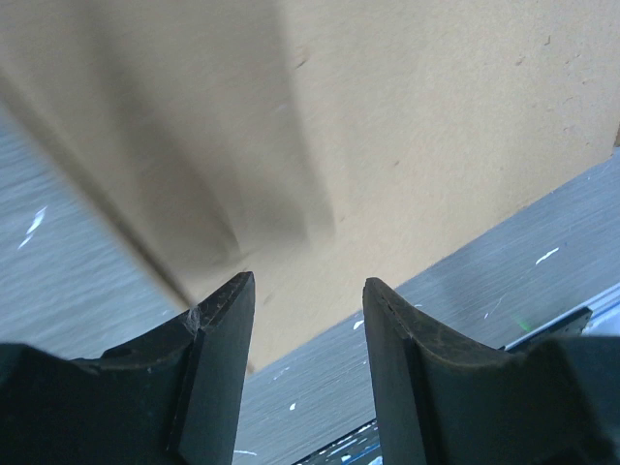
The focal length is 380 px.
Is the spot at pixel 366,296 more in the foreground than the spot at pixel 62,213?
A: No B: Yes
B
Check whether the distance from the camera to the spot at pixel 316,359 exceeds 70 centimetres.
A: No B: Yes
A
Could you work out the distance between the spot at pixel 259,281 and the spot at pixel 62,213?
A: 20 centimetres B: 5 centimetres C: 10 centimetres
C
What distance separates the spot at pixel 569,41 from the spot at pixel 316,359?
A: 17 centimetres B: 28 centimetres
B
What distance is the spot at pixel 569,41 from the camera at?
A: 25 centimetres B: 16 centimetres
B
